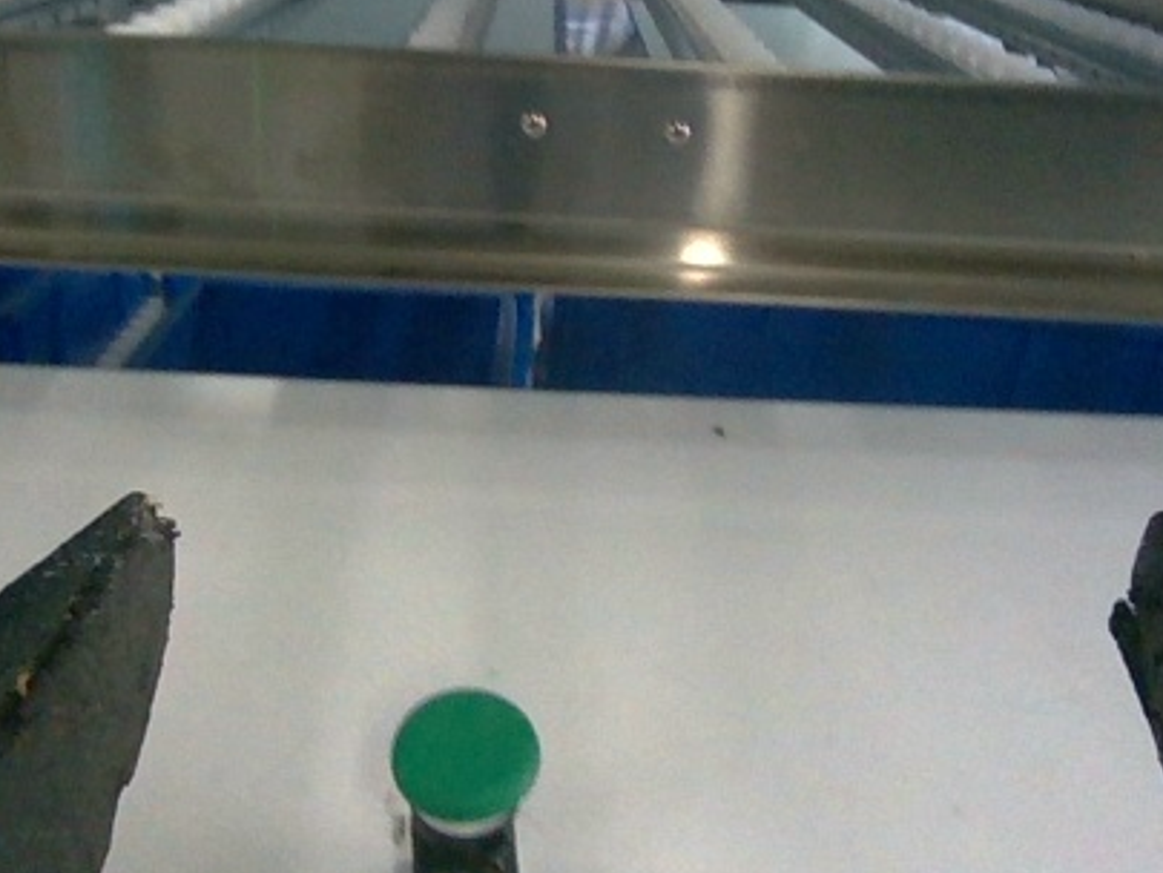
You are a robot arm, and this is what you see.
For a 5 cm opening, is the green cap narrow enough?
Yes.
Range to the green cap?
About 28.8 cm.
